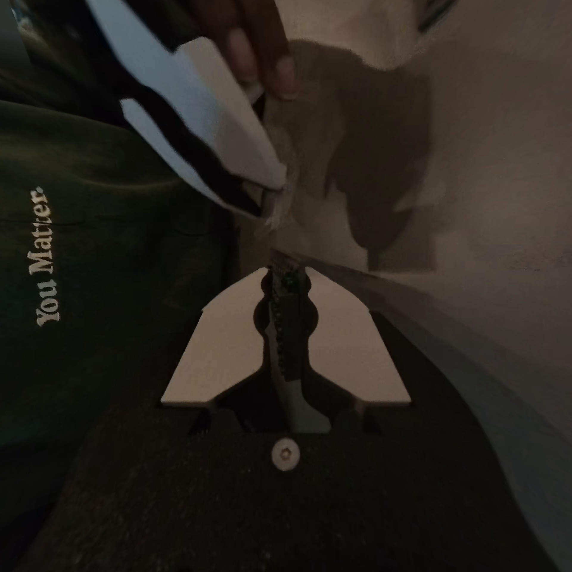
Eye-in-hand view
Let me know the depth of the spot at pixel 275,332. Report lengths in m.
0.224m
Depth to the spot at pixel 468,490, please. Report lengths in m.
0.047m
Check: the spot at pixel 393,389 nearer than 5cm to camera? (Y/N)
N
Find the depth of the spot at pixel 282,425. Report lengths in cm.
19.9cm
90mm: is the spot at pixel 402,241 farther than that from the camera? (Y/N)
Y
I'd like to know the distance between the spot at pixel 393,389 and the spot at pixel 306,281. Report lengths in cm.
6.1cm
